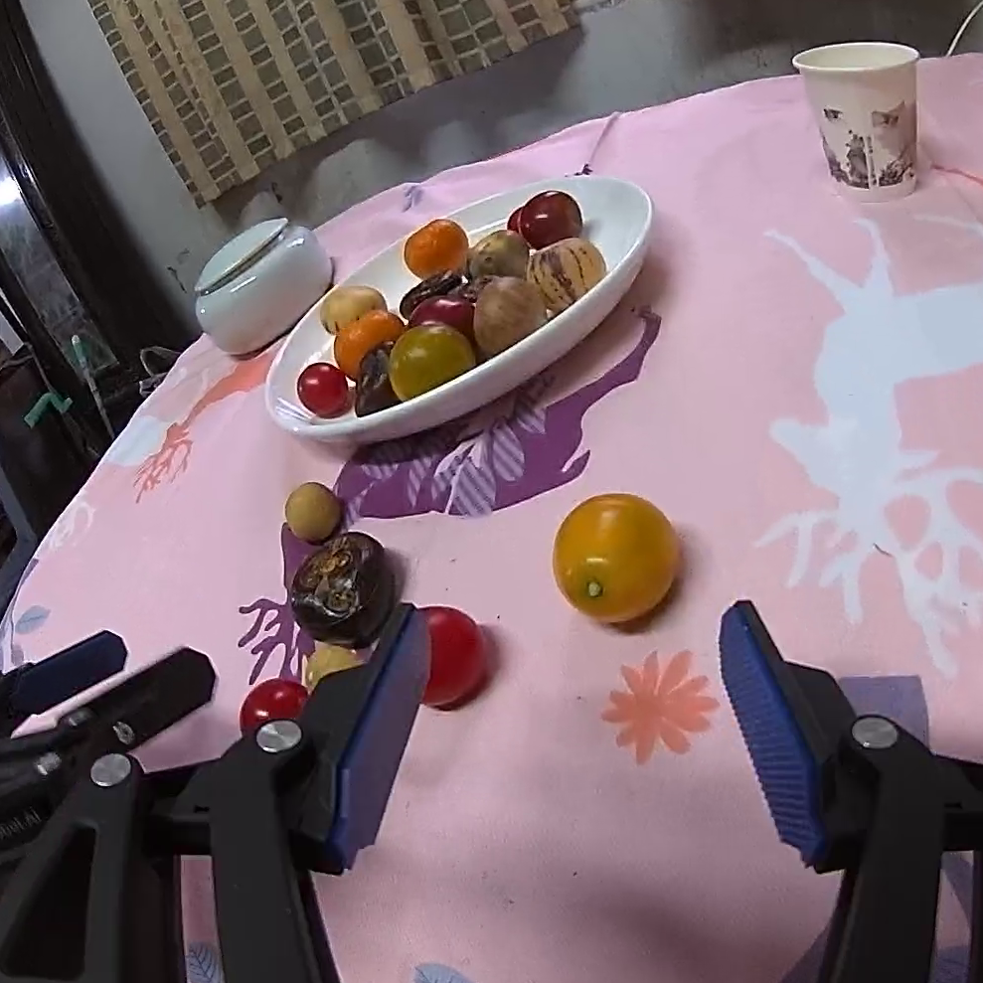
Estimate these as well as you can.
From the viewpoint of the camera, is the orange-yellow fruit at pixel (613, 558) to the right or left of the red tomato at pixel (452, 657)?
A. left B. right
Answer: B
Is the orange-yellow fruit at pixel (613, 558) narrow enough to fit between fingers that open to 2.4 inches?
A. Yes B. No
Answer: A
